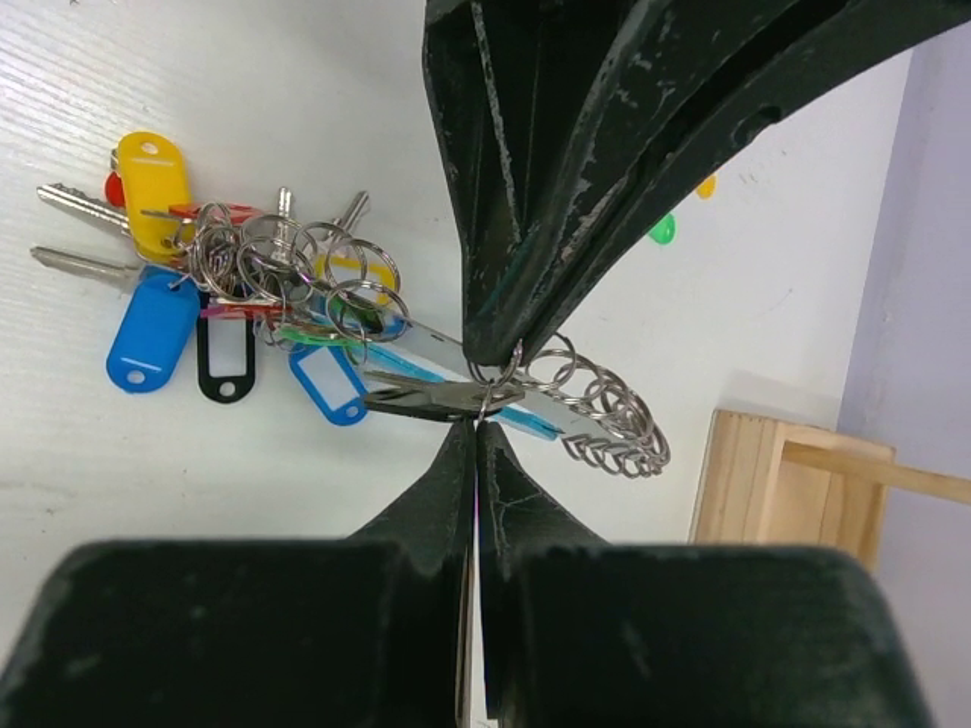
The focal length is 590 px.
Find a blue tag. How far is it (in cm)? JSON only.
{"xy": [160, 317], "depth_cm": 21.4}
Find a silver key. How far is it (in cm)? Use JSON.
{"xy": [62, 196], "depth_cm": 20.4}
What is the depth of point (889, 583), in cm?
55.5
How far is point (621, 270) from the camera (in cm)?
37.7
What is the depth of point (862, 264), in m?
0.589
